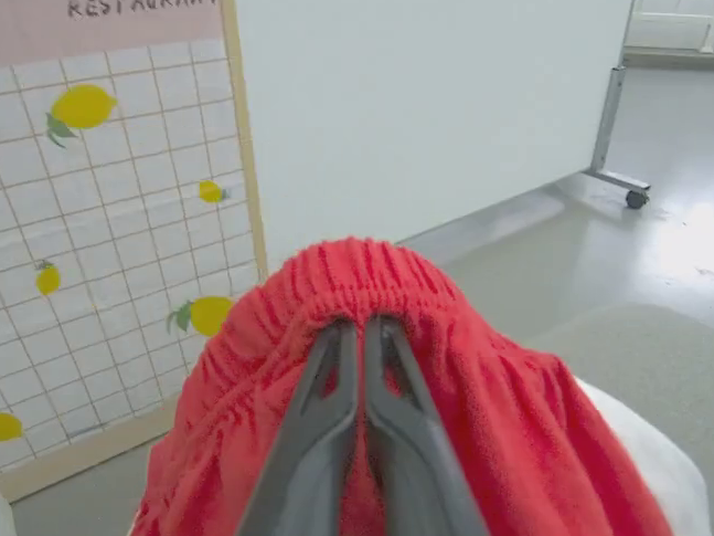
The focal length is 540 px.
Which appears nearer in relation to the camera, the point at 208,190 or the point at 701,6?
the point at 208,190

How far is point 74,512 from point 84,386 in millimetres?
198

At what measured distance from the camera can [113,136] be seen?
63.6 cm

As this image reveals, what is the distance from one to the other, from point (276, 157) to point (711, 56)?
8.984 feet

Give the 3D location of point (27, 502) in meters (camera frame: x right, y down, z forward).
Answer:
(-0.505, 0.357, 0.779)

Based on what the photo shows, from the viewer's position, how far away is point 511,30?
1202 mm

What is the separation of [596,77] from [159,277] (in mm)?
1265

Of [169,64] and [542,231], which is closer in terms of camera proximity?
[169,64]

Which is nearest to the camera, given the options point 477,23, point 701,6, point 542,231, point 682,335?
point 682,335

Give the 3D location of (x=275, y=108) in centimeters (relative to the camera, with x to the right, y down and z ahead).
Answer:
(-14.4, -27.8, 94.7)

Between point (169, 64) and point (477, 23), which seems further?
point (477, 23)

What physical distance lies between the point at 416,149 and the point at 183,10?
651 mm

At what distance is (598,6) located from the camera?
1.34 m

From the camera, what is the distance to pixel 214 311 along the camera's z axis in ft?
2.72

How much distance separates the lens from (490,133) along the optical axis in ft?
4.28

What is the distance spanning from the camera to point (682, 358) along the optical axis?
0.54 m

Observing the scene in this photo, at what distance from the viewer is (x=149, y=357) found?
2.621ft

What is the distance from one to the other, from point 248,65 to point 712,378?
76.7 cm

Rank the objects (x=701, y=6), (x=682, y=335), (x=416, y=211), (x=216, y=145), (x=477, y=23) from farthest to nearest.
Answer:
(x=701, y=6), (x=416, y=211), (x=477, y=23), (x=216, y=145), (x=682, y=335)

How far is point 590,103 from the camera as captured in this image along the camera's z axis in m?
1.50

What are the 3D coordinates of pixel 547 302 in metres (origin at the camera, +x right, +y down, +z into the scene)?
(0.431, 0.077, 1.236)

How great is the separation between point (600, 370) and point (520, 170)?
99.8cm

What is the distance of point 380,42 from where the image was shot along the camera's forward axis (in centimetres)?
101.2
